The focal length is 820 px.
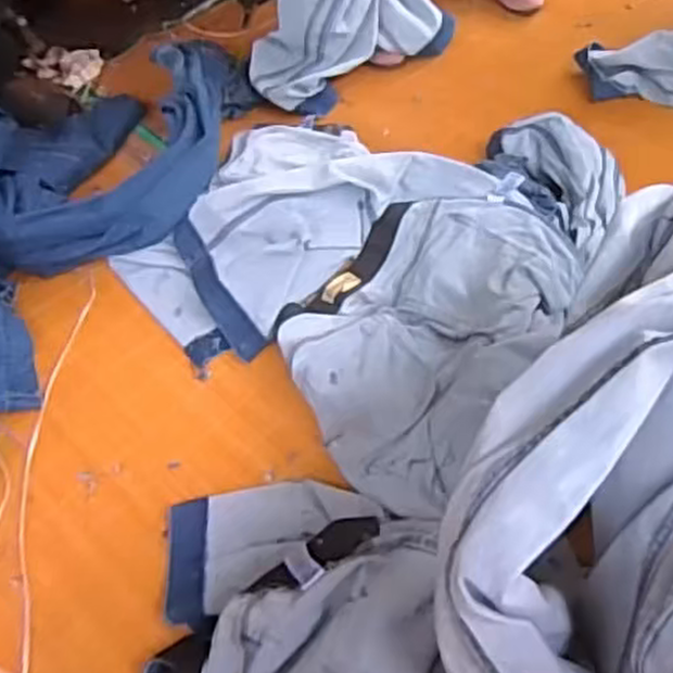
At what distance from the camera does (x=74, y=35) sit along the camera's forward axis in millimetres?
1891

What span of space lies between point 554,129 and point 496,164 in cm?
12.6

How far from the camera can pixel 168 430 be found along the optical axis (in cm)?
112.2

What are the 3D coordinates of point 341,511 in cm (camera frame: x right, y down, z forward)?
(0.8, 20.4, 101.2)

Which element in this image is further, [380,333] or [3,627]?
[380,333]

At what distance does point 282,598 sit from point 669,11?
4.759 feet

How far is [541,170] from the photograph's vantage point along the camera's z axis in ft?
4.296

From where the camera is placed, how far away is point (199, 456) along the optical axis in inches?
43.03

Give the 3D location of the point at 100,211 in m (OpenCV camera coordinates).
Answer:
(-0.355, -0.193, 1.262)

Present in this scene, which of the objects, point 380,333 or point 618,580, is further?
point 380,333

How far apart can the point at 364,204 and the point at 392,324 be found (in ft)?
0.653

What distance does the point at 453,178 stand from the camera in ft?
4.050

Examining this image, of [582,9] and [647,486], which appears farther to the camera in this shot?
[582,9]

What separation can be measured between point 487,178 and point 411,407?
385 millimetres

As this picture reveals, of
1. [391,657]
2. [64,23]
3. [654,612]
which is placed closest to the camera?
[654,612]

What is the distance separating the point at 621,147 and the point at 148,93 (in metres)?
0.930

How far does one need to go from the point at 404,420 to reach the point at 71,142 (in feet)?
2.673

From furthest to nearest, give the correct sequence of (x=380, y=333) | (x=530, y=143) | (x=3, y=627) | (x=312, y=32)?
1. (x=312, y=32)
2. (x=530, y=143)
3. (x=380, y=333)
4. (x=3, y=627)

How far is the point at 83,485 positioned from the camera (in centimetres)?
109.0

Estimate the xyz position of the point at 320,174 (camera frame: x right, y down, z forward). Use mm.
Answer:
(-23, -248, 1231)

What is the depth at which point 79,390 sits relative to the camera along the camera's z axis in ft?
3.899

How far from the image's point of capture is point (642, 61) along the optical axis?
4.758 feet

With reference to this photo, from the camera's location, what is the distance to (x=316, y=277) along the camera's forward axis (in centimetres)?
120.6
